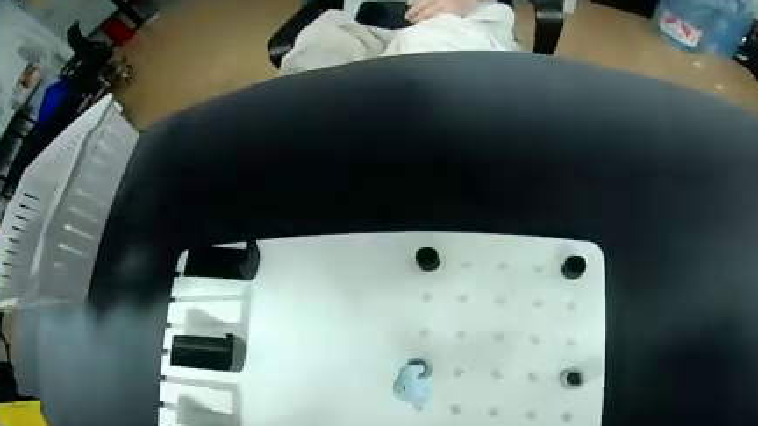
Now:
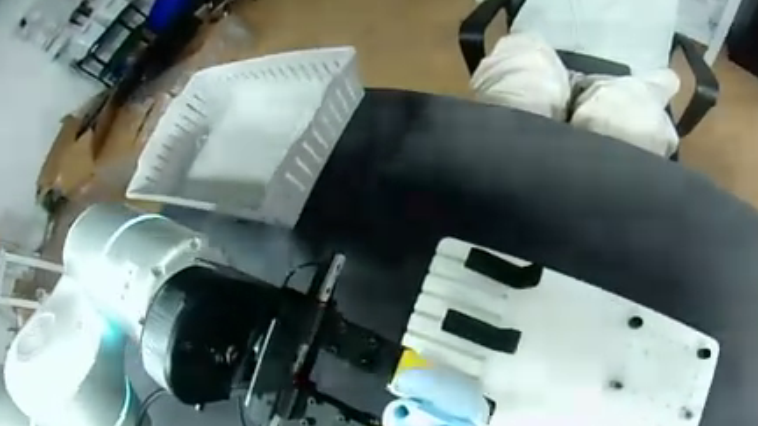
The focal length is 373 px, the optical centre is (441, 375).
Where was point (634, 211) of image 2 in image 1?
[408, 117]
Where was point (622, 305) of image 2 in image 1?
[398, 243]
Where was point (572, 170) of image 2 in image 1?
[322, 109]
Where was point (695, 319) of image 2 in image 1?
[540, 223]
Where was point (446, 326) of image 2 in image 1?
[175, 359]
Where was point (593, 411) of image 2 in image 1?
[396, 420]
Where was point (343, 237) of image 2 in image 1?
[120, 292]
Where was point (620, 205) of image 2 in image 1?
[387, 119]
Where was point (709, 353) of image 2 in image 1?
[583, 262]
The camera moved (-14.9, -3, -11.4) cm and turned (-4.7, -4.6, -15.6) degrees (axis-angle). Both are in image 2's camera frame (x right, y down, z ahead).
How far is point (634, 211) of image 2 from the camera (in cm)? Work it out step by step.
Same point in image 1: (408, 117)
Lens distortion: too large to triangulate
Depth ~ 31.4 cm
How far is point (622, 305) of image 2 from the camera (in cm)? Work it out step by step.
Same point in image 1: (398, 243)
Lens distortion: too large to triangulate
Depth ~ 31.0 cm
